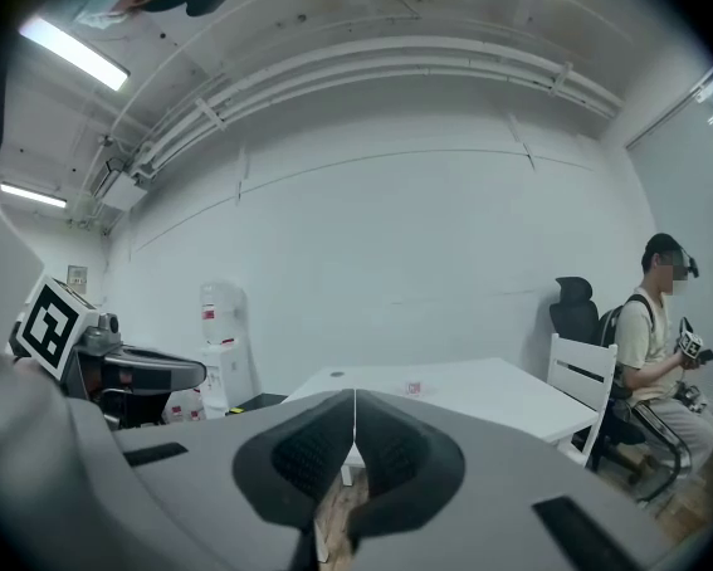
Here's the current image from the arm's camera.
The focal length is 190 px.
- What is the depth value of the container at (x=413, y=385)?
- I'd say 0.528m.
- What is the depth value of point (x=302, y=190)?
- I'd say 1.345m.
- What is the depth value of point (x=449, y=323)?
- I'd say 1.061m.
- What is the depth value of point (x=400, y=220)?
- I'd say 1.182m.
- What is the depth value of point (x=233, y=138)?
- I'd say 1.622m.
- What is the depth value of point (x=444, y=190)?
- I'd say 1.146m.
